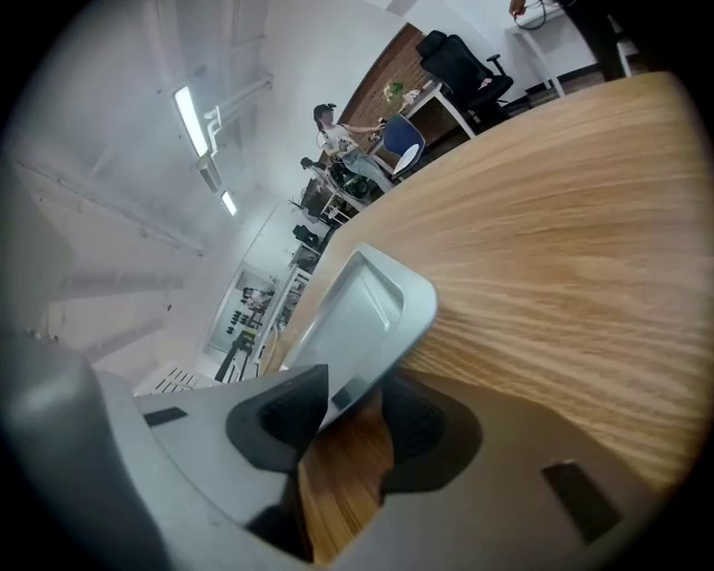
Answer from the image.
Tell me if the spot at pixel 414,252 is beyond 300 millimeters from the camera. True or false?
False.
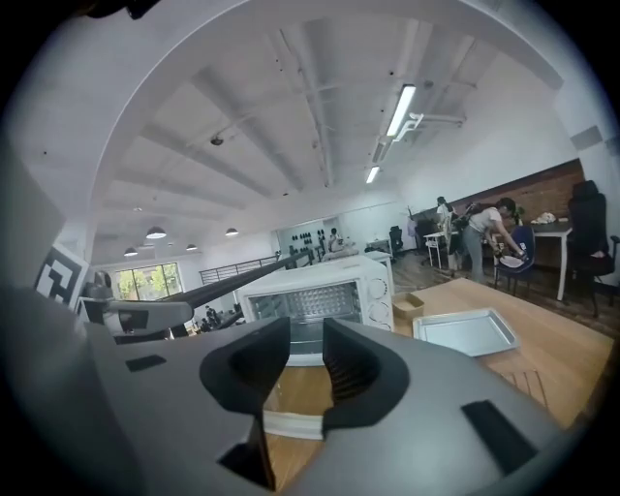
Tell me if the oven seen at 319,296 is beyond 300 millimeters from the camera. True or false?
True.
